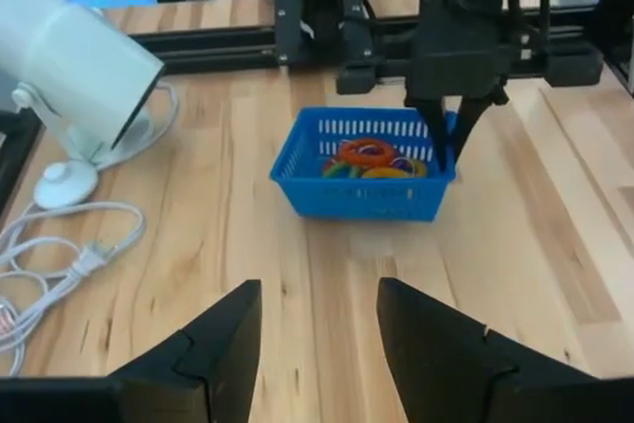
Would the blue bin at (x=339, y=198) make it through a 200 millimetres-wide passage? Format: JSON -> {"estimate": true}
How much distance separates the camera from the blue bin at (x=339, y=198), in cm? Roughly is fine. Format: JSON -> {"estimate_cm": 36}
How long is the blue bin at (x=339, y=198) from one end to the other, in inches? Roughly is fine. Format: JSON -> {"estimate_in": 6}
